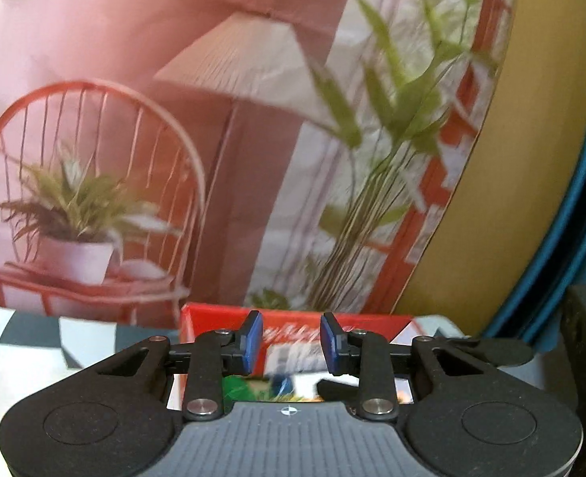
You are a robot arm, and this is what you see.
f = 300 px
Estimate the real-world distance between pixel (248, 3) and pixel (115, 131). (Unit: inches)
10.2 inches
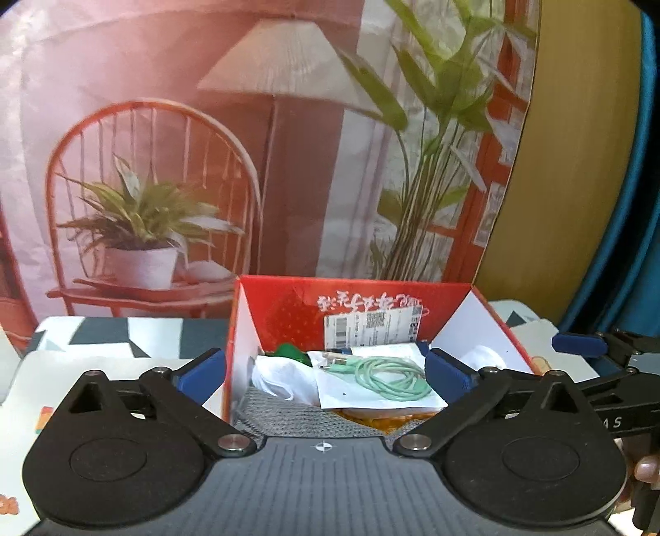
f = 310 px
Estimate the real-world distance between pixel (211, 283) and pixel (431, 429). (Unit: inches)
21.0 inches
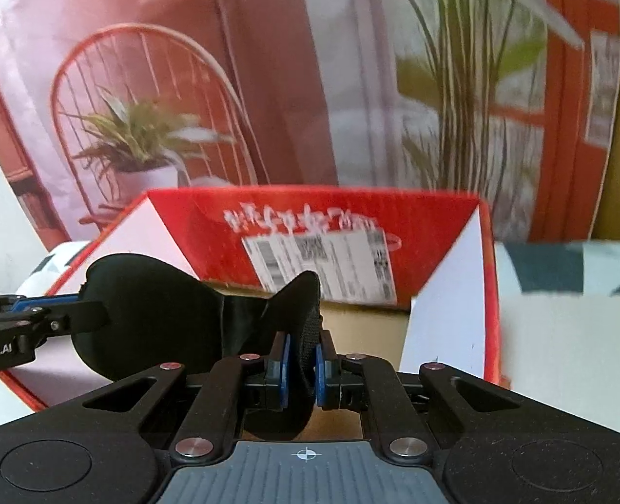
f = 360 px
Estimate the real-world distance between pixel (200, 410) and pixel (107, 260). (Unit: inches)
7.4 inches
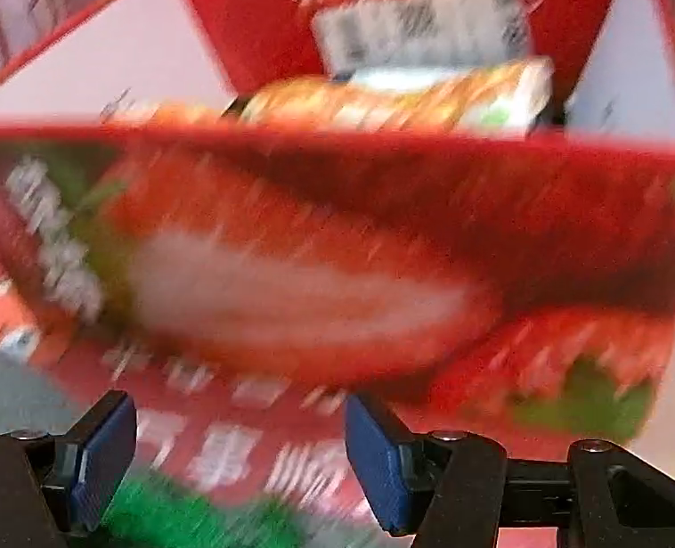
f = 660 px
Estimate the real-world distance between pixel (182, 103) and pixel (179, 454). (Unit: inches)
9.3 inches
